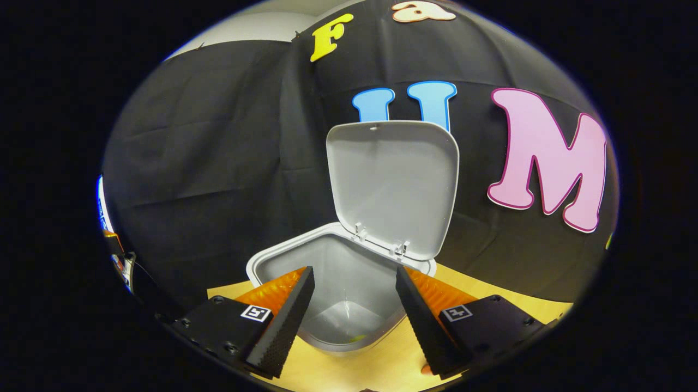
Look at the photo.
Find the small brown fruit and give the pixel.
No small brown fruit in this image.
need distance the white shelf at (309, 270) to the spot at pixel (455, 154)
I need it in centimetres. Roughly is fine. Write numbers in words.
White shelf not visible.
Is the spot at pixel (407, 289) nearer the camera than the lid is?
Yes.
